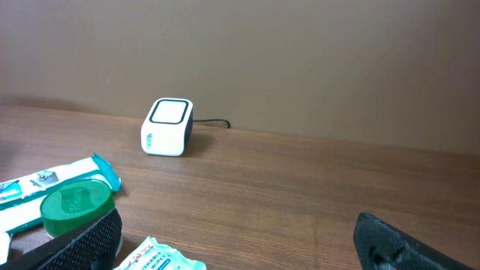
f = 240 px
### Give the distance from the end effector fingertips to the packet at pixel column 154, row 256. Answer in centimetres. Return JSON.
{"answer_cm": 19.6}

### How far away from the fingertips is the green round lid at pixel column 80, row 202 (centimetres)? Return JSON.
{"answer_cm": 23.0}

